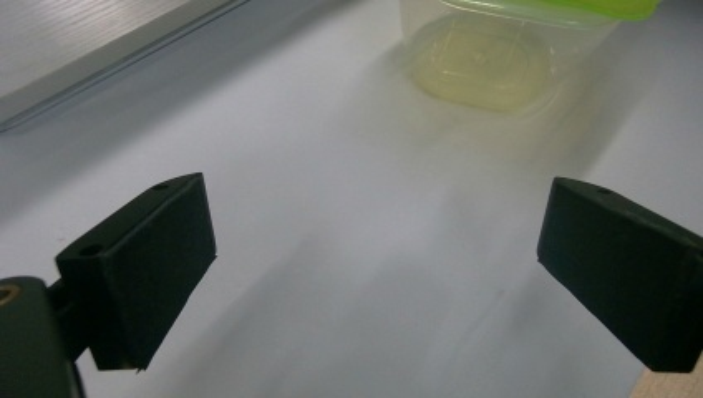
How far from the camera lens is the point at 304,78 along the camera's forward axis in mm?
174

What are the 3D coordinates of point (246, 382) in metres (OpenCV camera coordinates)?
(-0.032, 0.056, 0.109)

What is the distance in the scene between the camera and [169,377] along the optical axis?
0.360 ft

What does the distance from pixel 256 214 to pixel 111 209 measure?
0.06 m

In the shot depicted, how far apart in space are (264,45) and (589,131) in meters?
0.16

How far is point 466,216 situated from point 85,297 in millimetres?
118

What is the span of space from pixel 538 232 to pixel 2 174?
21.4 centimetres

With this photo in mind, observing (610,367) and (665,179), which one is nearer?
(610,367)

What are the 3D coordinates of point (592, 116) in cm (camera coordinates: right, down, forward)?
(11.0, -3.8, 16.3)

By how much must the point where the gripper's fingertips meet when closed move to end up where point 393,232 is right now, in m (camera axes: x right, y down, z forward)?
(0.006, 0.011, 0.022)

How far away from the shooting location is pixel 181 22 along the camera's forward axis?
18.0 cm

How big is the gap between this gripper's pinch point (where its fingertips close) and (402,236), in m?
0.03

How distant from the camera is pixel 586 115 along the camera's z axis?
16.3 centimetres

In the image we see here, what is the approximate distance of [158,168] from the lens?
0.15 metres

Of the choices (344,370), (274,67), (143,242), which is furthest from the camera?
(274,67)

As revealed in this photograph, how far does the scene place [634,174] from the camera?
147mm

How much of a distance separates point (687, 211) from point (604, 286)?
0.10 meters

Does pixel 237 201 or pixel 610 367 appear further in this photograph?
pixel 237 201

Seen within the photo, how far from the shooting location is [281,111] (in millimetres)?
163

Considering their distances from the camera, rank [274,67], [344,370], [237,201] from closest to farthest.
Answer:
[344,370] → [237,201] → [274,67]

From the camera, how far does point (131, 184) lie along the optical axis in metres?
0.14

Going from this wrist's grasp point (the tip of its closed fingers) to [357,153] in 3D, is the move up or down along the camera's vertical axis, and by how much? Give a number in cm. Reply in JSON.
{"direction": "up", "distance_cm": 2.1}

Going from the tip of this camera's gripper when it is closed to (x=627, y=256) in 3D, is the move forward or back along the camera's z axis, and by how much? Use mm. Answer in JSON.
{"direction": "back", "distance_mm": 43}

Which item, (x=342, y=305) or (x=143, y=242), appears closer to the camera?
(x=143, y=242)

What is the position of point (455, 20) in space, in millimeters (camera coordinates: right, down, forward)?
(57, -98, 196)

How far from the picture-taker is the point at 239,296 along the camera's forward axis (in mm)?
122

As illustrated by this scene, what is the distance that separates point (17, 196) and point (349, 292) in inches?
5.39
